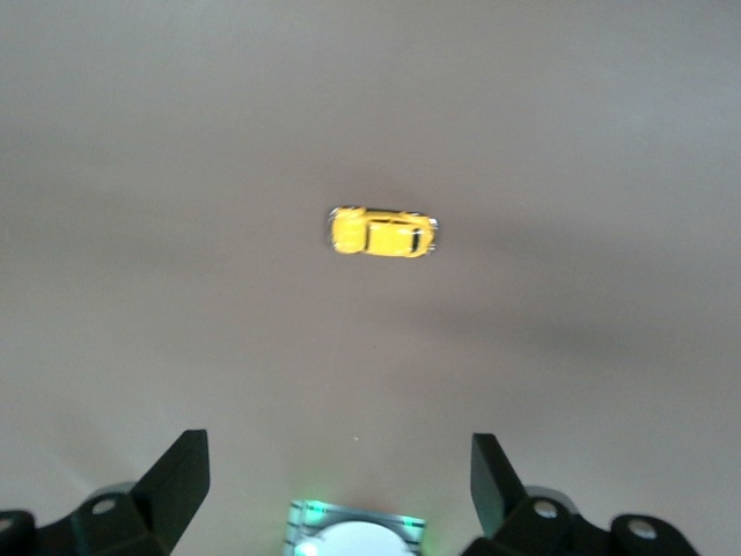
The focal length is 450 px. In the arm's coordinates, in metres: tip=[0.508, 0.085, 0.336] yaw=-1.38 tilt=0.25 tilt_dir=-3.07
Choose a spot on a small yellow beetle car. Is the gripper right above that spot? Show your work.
Small yellow beetle car: pixel (379, 232)
Where the gripper would land: (368, 229)
Gap right in the picture ≈ 0.011 m
Gap up in the picture ≈ -0.002 m
Picture right, in the arm's axes = (cos(yaw), sin(yaw)) = (cos(-1.38), sin(-1.38)) = (0.190, -0.982)
Picture up, in the arm's axes = (-sin(yaw), cos(yaw)) = (0.982, 0.190)
Move = gap right × picture right + gap up × picture up = 0.011 × (0.190, -0.982) + (-0.002) × (0.982, 0.190) = (0.000, -0.011) m
Target = tip + move = (0.508, 0.085) + (0.000, -0.011) = (0.508, 0.074) m
Length of the move = √(0.000² + (-0.011)²) = 0.011 m
Lined up (within 0.02 m)? 0.011 < 0.02, so yes
